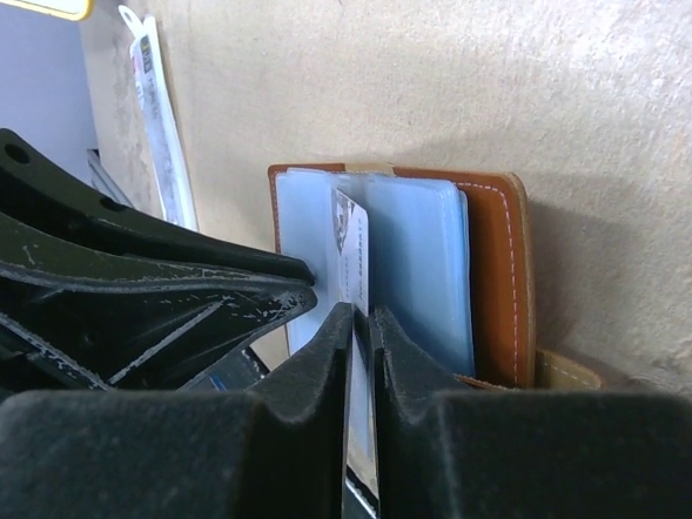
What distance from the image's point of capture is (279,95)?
21.3cm

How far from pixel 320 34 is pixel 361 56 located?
28 mm

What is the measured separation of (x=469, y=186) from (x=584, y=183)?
2.7 cm

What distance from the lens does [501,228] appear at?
0.106m

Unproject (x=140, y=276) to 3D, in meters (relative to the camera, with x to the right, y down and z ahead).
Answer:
(-0.067, 0.006, 0.153)

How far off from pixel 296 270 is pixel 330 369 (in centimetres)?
10.2

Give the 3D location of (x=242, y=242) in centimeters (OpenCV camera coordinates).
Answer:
(-6.3, -1.0, 28.6)

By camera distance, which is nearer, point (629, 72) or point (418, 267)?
point (629, 72)

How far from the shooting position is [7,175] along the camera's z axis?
14.9cm

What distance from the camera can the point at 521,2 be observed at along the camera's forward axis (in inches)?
4.32

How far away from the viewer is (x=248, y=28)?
8.80 inches

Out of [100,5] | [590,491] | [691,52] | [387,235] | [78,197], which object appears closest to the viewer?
[590,491]

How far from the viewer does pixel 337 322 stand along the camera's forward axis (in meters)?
0.121

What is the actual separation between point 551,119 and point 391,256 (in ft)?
0.184

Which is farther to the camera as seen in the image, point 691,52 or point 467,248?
point 467,248

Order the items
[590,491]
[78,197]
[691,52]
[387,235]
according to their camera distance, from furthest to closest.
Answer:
[78,197], [387,235], [691,52], [590,491]

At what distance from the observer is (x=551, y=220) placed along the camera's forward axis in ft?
0.377

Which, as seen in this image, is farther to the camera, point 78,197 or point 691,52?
point 78,197

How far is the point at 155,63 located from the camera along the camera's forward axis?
334 millimetres

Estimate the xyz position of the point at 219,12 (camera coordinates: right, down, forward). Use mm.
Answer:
(-67, -131, 247)

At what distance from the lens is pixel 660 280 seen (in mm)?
96

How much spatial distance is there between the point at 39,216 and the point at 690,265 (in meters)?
0.187

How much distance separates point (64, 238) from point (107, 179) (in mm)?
514
